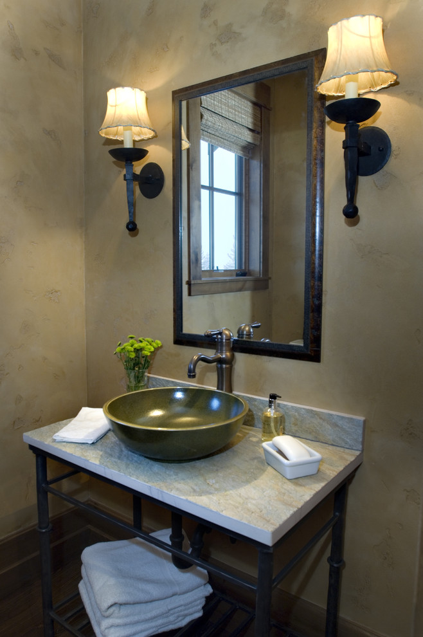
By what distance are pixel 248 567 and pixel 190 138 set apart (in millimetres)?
1548

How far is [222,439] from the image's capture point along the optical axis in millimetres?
1127

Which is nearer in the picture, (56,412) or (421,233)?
(421,233)

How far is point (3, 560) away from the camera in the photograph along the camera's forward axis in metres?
1.73

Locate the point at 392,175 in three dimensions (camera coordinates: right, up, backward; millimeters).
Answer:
(485, 383, -1181)

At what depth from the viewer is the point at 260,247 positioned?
1426 mm

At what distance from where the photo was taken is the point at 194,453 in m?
1.12

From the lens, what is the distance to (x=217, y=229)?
5.04 ft

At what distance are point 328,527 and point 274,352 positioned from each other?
527mm

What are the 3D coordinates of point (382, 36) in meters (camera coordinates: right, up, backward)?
(0.44, 0.72, -1.12)

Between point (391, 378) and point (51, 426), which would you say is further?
point (51, 426)

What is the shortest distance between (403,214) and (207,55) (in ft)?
2.91

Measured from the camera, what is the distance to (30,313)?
1810 millimetres

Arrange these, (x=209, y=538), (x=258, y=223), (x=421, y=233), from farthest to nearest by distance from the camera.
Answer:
(x=209, y=538) > (x=258, y=223) > (x=421, y=233)

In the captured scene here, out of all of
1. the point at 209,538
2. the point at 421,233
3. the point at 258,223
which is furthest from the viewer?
the point at 209,538

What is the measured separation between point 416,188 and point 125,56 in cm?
129

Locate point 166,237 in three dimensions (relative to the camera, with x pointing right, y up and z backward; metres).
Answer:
(-0.17, 0.31, -1.69)

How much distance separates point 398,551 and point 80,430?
39.1 inches

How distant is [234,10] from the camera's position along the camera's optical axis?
1.43 m

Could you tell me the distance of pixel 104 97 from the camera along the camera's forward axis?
1.86 metres

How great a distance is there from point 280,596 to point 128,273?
1.31 m

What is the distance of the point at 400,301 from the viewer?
119 cm

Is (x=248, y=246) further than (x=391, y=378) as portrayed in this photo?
Yes
